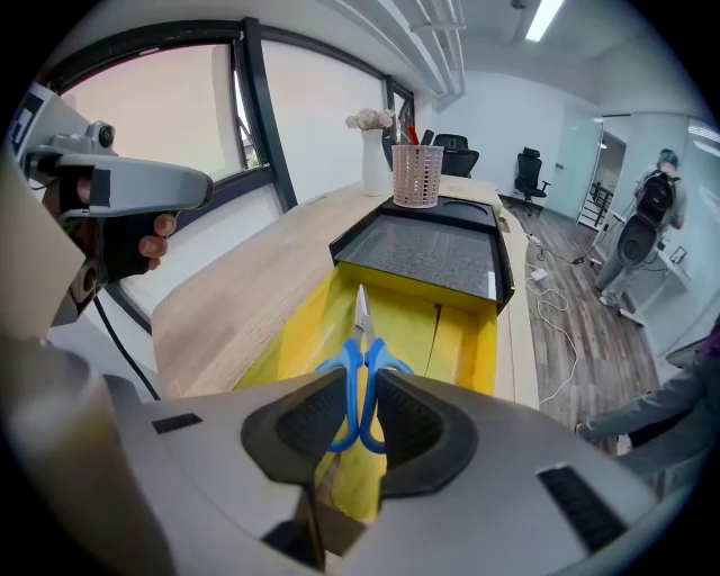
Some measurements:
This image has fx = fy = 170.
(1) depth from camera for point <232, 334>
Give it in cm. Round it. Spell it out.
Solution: Twenty-one centimetres
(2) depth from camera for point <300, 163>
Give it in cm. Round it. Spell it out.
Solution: Ninety-three centimetres
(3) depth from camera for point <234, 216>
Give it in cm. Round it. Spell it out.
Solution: Seventy centimetres
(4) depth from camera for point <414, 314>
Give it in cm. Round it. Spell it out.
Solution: Twenty centimetres
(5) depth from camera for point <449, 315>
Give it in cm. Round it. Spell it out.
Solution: Twenty centimetres
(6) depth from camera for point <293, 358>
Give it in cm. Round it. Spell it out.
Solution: Eighteen centimetres
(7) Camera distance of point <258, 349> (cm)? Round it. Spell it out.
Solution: Twenty centimetres
